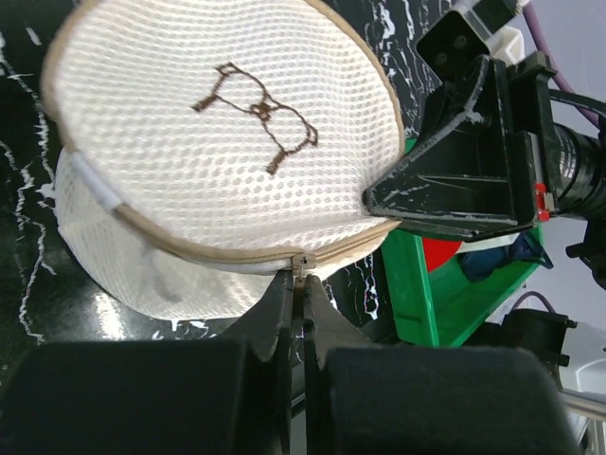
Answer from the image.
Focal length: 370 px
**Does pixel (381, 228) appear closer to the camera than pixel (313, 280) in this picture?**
no

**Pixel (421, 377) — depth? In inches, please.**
approximately 1.3 inches

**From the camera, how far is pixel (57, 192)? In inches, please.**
approximately 9.0 inches

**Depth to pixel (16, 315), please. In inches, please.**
approximately 8.5 inches

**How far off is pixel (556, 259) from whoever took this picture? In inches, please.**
approximately 26.5 inches

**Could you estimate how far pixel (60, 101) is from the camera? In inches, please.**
approximately 4.5 inches

